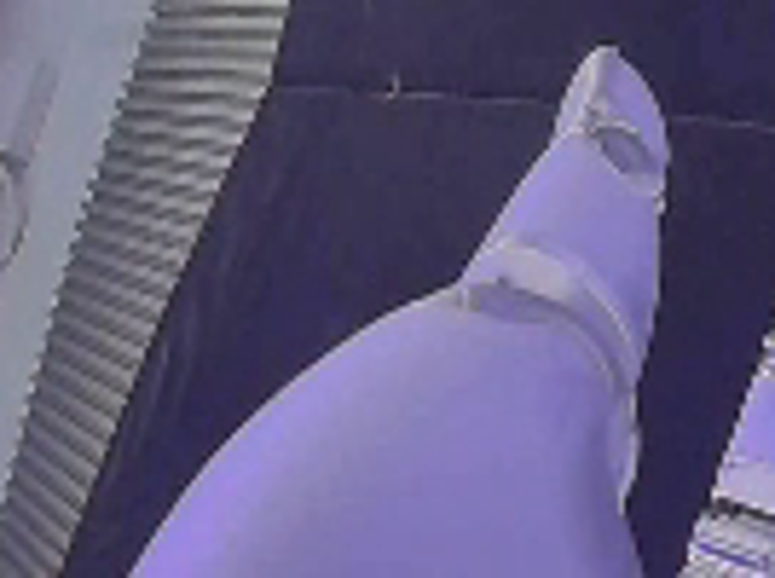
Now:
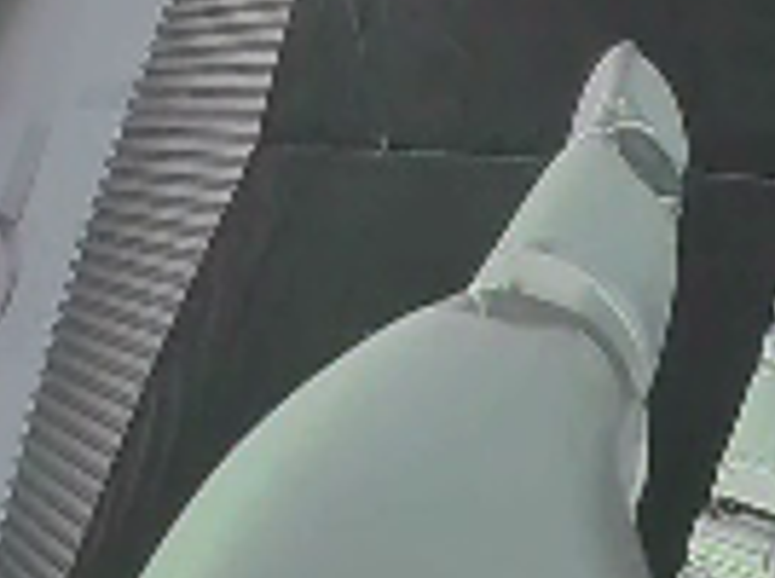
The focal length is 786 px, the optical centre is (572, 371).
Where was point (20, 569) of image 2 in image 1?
[32, 506]
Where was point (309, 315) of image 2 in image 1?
[322, 253]
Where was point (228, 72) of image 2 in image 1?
[239, 14]
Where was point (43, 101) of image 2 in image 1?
[53, 42]
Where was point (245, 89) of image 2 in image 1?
[256, 32]
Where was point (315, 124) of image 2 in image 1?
[328, 66]
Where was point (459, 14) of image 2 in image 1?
out of view
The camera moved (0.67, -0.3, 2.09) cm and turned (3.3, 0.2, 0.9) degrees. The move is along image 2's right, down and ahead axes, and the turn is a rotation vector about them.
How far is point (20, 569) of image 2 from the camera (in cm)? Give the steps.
Same point in image 1: (32, 506)
Lens distortion: too large to triangulate
Depth ≈ 120.1 cm
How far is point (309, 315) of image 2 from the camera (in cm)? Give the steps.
Same point in image 1: (322, 253)
Lens distortion: too large to triangulate
Depth ≈ 95.1 cm
